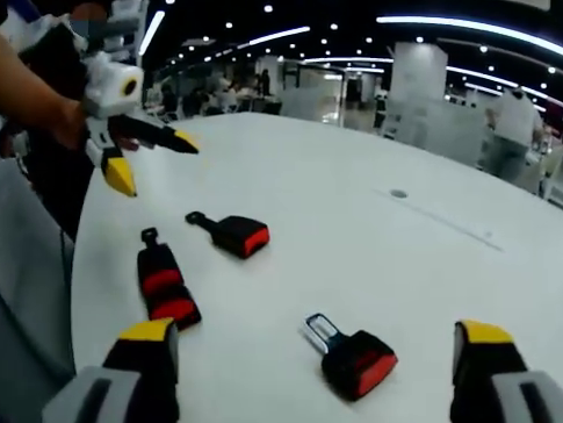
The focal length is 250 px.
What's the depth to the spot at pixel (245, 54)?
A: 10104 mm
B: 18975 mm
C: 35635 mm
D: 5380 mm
D
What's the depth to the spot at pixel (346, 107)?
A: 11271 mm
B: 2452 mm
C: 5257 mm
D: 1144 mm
C
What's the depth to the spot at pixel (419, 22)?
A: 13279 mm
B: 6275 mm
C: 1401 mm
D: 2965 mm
D
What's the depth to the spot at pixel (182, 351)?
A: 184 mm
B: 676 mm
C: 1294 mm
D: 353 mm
A
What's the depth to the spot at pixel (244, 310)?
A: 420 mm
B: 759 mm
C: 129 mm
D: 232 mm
D
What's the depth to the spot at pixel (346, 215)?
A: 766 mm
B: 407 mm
B
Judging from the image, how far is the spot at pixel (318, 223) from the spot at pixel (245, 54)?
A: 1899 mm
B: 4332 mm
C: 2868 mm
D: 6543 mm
D
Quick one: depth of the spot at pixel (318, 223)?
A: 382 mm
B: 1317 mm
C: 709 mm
A
